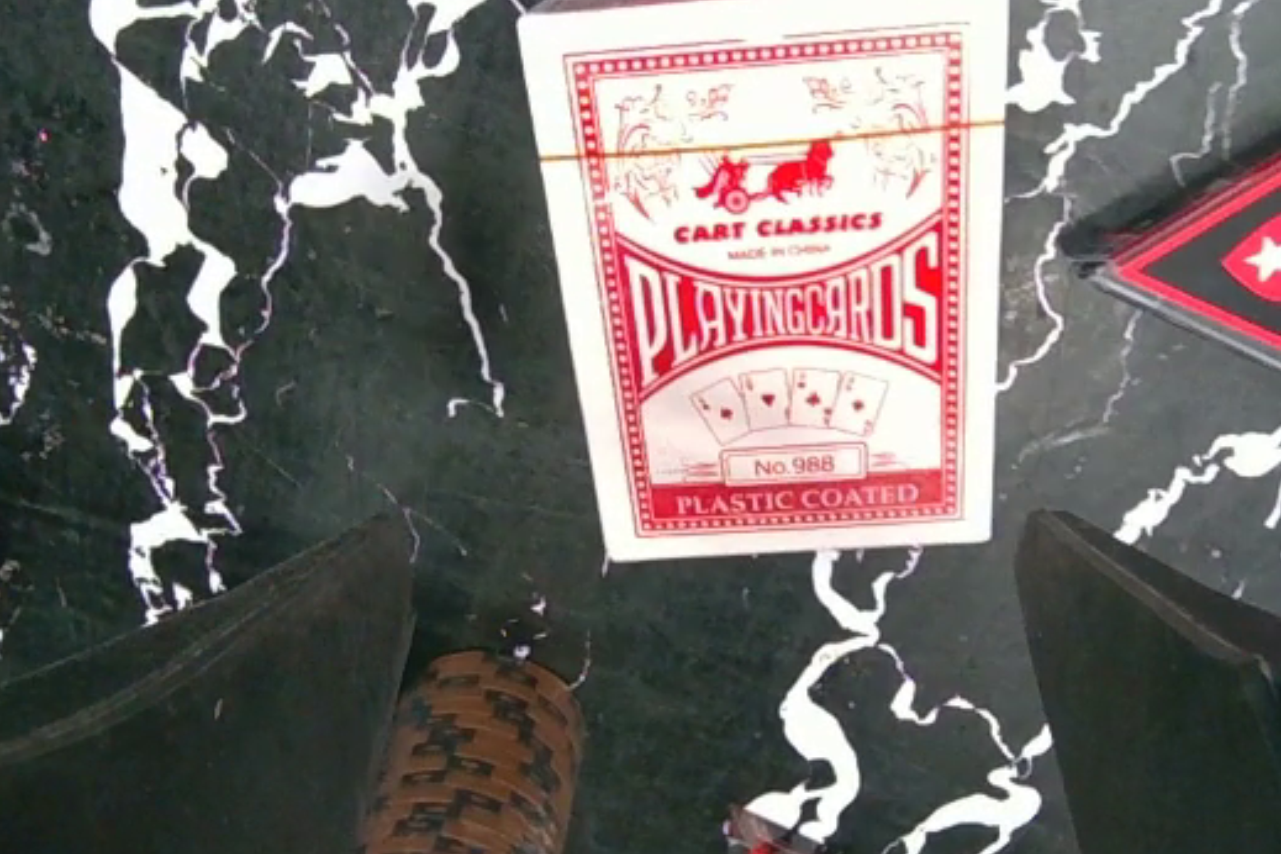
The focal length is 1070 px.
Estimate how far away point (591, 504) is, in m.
0.201
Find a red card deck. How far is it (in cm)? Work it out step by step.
Pixel: (768, 257)
Edges: (559, 275), (997, 252)
Span in the image = sqrt((997 - 559)^2 + (275 - 252)^2) = 439 px
Real span: about 6.5 cm
Depth = focal length * real span / span in the image = 1070 * 6.5 / 439 = 15.8 cm
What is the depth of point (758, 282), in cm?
15.9
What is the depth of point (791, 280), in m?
0.158
